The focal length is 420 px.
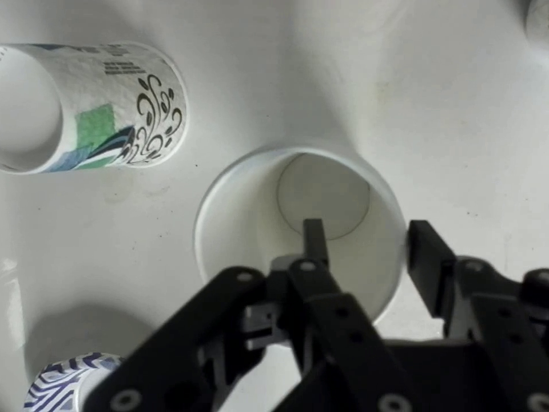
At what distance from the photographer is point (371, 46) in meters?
0.268

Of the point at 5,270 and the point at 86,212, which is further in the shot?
the point at 5,270

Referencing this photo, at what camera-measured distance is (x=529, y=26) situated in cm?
24.3

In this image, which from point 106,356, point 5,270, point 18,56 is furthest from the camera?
point 5,270

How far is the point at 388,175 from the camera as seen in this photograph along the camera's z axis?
28.6 cm

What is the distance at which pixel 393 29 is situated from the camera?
0.263m

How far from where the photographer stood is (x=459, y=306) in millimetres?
114

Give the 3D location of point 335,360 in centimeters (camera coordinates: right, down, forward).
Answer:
(1.2, 3.0, 8.1)

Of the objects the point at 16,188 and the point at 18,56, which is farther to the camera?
the point at 16,188

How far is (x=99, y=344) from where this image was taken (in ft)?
1.212

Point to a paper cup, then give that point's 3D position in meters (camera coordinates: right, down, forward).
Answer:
(287, 212), at (0.009, 0.004, 0.281)

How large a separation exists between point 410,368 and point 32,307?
0.377 m

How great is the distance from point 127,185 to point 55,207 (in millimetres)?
68

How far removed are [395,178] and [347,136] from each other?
0.043 m

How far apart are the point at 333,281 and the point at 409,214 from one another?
19.1 cm

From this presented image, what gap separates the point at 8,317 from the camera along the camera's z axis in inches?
14.99

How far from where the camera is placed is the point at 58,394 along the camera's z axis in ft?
1.183

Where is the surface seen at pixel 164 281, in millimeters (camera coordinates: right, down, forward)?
(-88, 61, 341)
